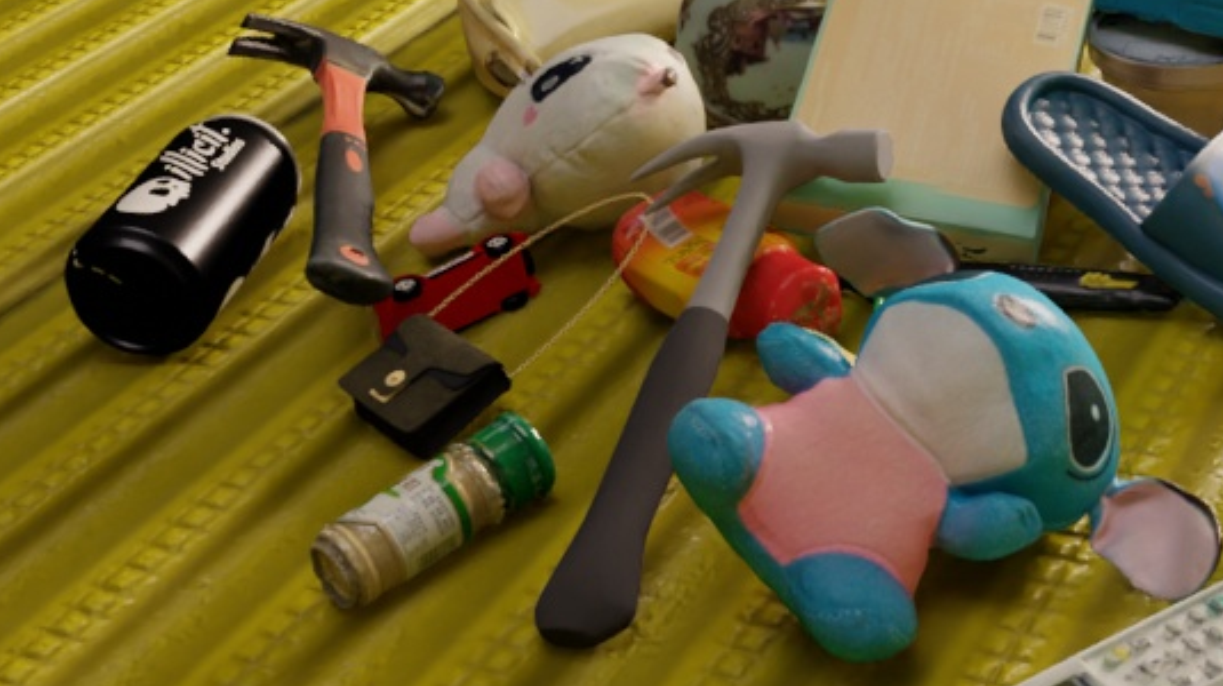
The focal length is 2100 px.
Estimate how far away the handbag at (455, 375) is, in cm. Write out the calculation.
Opposite edges: (597, 199), (419, 457)
Actual size parallel to the image plane ~ 15.7 cm
Size in pixels = sqrt((597 - 419)**2 + (457 - 199)**2) = 313 px
Distance = focal length * actual size / size in pixels = 2100 * 15.7 / 313 = 105.3 cm
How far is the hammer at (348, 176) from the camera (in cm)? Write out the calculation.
Opposite edges: (336, 32), (336, 300)
Actual size parallel to the image plane ~ 14.9 cm
Size in pixels = 300 - 32 = 268 px
Distance = focal length * actual size / size in pixels = 2100 * 14.9 / 268 = 116.8 cm
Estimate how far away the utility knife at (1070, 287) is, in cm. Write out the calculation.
Opposite edges: (960, 270), (1168, 286)
Actual size parallel to the image plane ~ 10.5 cm
Size in pixels = sqrt((1168 - 960)**2 + (286 - 270)**2) = 209 px
Distance = focal length * actual size / size in pixels = 2100 * 10.5 / 209 = 105.5 cm
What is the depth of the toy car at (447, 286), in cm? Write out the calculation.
Opposite edges: (377, 322), (533, 261)
Actual size parallel to the image plane ~ 8.8 cm
Size in pixels = sqrt((533 - 377)**2 + (322 - 261)**2) = 168 px
Distance = focal length * actual size / size in pixels = 2100 * 8.8 / 168 = 110.0 cm
